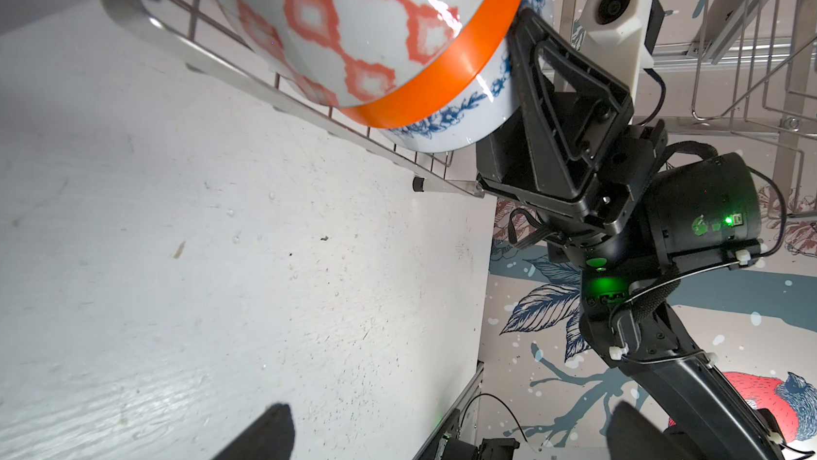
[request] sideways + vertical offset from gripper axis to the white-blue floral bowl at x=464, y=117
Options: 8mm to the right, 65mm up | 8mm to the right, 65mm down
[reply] 8mm to the right, 65mm up
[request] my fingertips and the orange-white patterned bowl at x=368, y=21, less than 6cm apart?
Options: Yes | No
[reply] No
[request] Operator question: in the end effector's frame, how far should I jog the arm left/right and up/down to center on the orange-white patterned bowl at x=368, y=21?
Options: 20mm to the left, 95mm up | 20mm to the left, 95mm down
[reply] 20mm to the left, 95mm up
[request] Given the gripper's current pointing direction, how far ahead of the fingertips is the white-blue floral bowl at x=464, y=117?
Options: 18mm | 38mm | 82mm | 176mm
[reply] 82mm
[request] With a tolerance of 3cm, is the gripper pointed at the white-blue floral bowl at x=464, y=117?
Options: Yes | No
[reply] No
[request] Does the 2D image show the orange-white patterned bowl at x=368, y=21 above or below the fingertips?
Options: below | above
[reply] above
